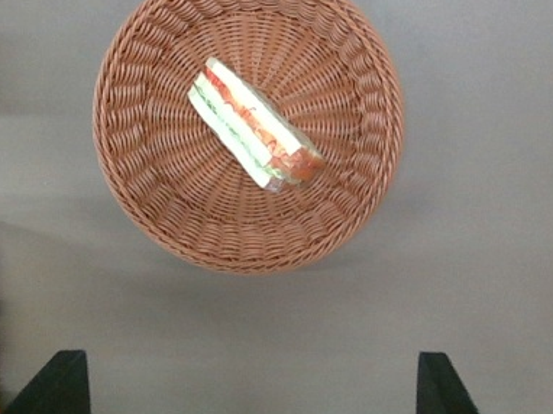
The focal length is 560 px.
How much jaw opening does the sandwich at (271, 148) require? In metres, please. 0.052m
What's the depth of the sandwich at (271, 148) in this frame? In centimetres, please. 47.0cm
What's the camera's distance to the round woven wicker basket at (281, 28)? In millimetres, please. 553mm
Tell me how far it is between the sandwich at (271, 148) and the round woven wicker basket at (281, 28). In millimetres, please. 149mm
